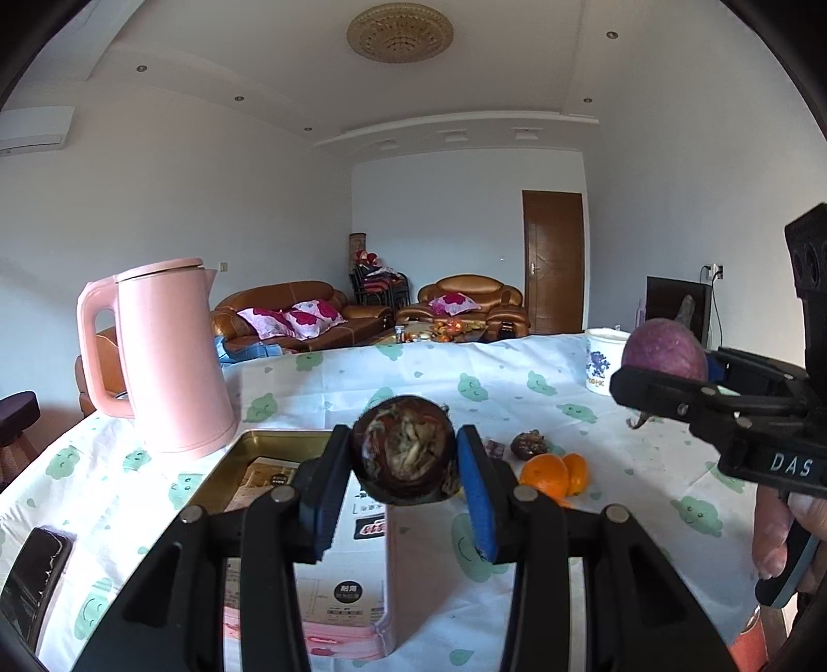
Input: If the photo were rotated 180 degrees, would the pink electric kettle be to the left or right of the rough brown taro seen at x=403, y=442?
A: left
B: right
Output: B
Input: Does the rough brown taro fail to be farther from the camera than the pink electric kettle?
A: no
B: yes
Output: B
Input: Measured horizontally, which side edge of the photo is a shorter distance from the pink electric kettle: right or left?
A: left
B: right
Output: A
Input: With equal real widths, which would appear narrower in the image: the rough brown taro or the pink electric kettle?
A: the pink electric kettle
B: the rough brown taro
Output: A
